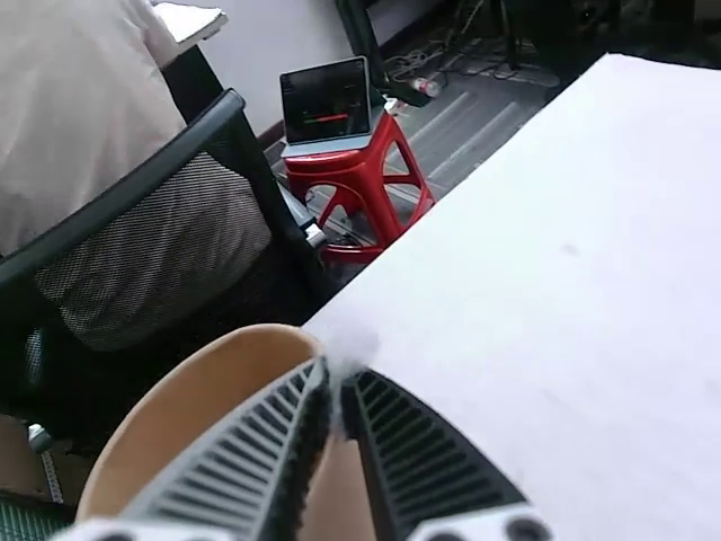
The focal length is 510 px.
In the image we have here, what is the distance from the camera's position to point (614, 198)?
49.9 cm

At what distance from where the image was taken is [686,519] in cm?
31.3

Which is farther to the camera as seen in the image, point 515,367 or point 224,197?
point 224,197

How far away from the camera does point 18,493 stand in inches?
42.33

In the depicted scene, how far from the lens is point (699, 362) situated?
0.371 m

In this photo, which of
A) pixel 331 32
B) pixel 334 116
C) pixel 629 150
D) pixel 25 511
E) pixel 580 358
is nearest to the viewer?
pixel 580 358

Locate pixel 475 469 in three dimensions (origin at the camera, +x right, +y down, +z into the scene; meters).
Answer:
(0.021, 0.036, 0.094)

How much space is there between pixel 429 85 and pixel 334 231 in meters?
0.954

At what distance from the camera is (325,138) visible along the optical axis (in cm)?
139.5

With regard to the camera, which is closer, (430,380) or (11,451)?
(430,380)

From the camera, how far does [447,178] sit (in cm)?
187.9

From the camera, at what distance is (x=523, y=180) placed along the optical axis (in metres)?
0.562

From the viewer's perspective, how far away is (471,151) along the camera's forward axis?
1937mm

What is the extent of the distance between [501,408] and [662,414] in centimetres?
11.0

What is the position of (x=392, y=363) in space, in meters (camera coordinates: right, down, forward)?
(0.029, 0.084, 0.463)

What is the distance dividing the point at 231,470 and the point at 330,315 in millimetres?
440

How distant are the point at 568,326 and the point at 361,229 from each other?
1.356 m

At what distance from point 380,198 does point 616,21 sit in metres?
1.592

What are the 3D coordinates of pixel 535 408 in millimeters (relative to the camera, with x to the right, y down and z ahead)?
(133, 105, 389)

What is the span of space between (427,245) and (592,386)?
224mm

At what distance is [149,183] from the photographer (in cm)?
51.2

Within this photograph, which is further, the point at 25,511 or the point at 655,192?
the point at 25,511

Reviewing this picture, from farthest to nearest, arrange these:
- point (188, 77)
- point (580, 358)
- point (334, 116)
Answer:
point (188, 77), point (334, 116), point (580, 358)
